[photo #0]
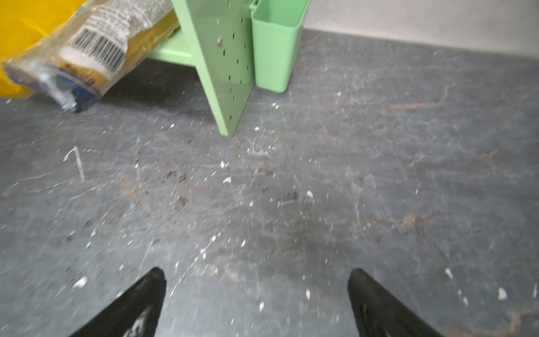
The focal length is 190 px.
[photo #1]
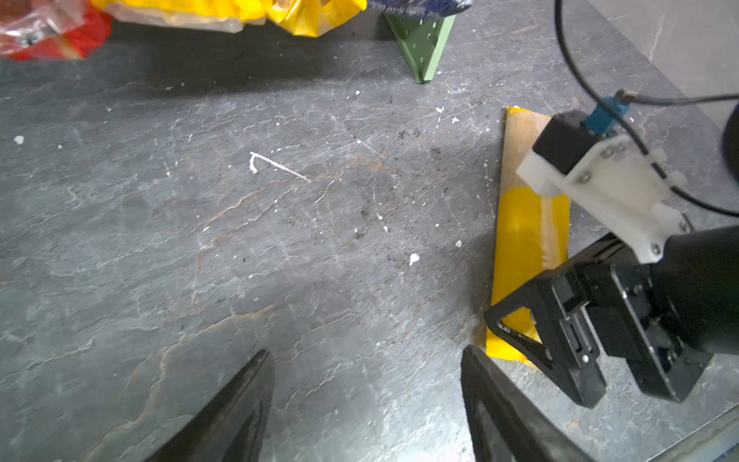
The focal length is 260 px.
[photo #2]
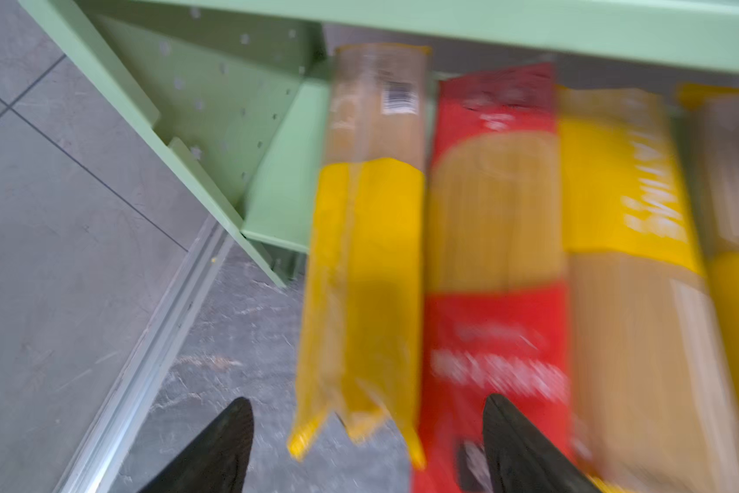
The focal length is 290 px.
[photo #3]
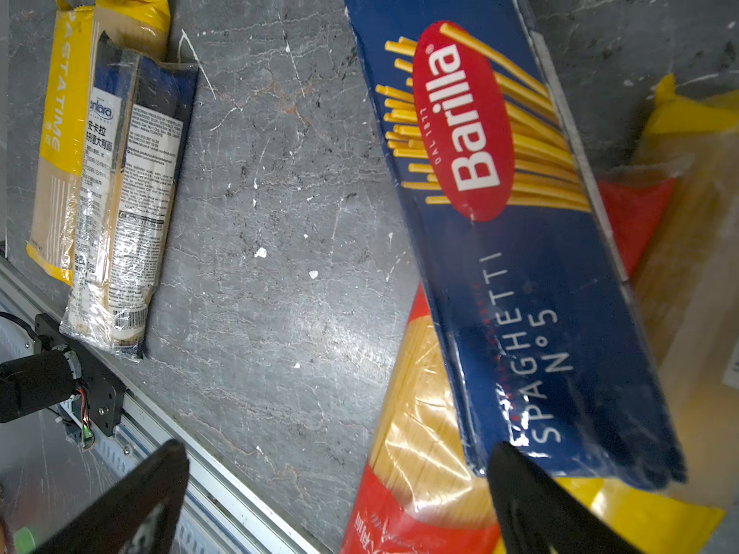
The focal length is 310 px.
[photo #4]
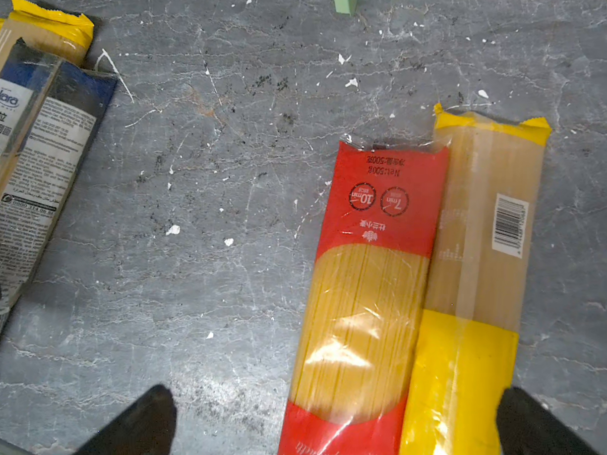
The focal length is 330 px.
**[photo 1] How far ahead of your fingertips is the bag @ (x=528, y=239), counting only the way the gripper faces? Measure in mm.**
145 mm

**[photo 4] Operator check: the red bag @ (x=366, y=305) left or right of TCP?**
right

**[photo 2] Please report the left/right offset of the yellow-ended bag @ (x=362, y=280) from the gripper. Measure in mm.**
3 mm left

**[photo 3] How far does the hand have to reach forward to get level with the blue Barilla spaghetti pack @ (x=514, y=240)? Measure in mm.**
52 mm

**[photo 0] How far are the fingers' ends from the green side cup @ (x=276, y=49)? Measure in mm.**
251 mm

